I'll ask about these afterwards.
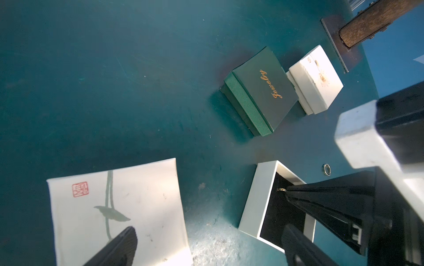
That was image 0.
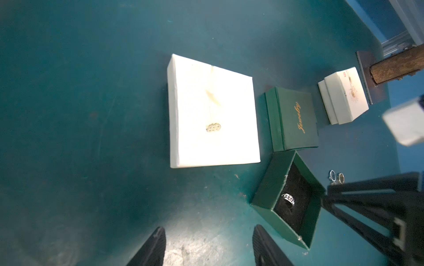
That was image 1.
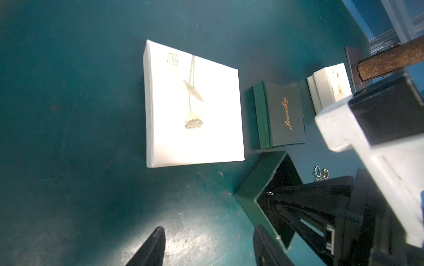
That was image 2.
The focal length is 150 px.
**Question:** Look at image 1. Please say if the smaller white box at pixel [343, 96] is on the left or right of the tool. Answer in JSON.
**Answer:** {"value": "right"}

